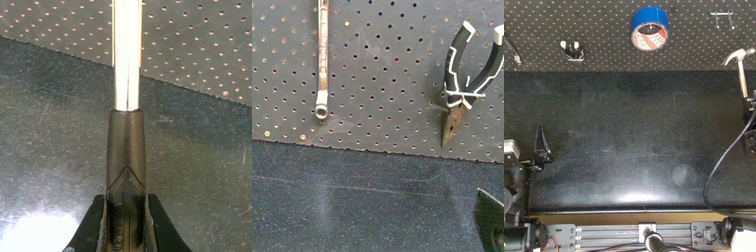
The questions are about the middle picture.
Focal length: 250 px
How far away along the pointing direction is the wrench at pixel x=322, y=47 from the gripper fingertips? Around 237mm forward.
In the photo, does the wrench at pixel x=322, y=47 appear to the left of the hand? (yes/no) Yes
